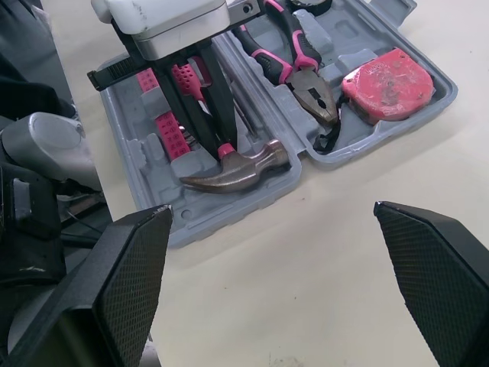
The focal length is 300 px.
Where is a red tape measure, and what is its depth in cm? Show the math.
Pixel: (386, 85)
Edges: (356, 109), (422, 67)
Span in pixels = sqrt((422 - 356)^2 + (109 - 67)^2) = 78 px
Actual span ≈ 5.8 cm
Distance from the camera = focal length * actual span / span in pixels = 300 * 5.8 / 78 = 22.3 cm
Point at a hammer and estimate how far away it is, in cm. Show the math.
Pixel: (238, 170)
Edges: (199, 190), (276, 139)
Span in pixels = sqrt((276 - 199)^2 + (190 - 139)^2) = 92 px
Actual span ≈ 6.7 cm
Distance from the camera = focal length * actual span / span in pixels = 300 * 6.7 / 92 = 21.8 cm
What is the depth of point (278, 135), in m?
0.23
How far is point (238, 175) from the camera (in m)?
0.21
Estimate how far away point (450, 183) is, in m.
0.21
